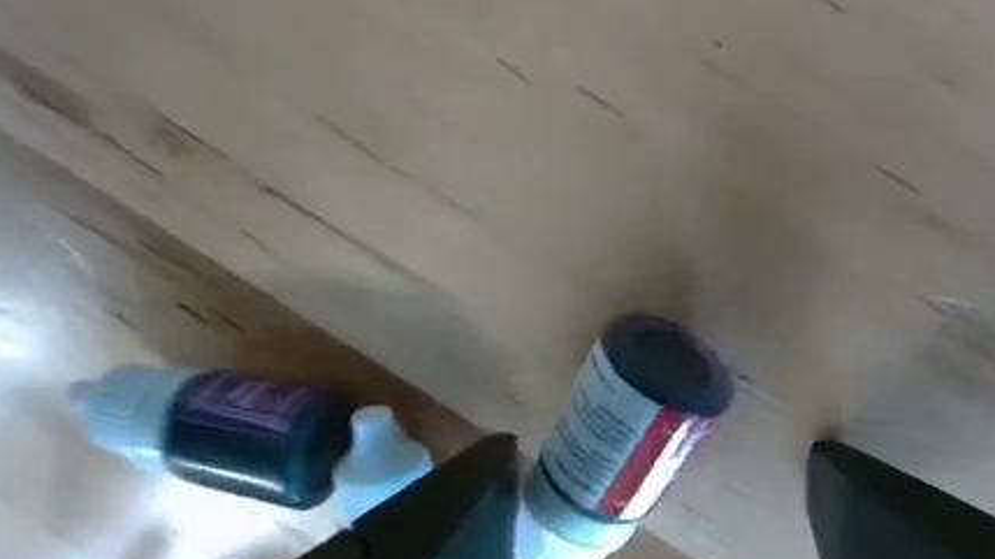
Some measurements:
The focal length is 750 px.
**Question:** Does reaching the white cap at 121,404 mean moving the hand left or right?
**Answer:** left

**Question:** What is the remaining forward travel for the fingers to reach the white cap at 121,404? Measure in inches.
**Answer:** 0.5 inches

